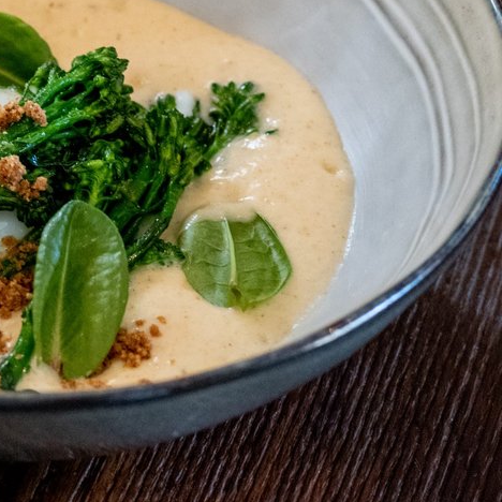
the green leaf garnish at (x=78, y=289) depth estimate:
475mm
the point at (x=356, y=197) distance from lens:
525mm
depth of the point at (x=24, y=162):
508mm
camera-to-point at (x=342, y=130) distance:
542mm
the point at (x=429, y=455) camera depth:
493mm
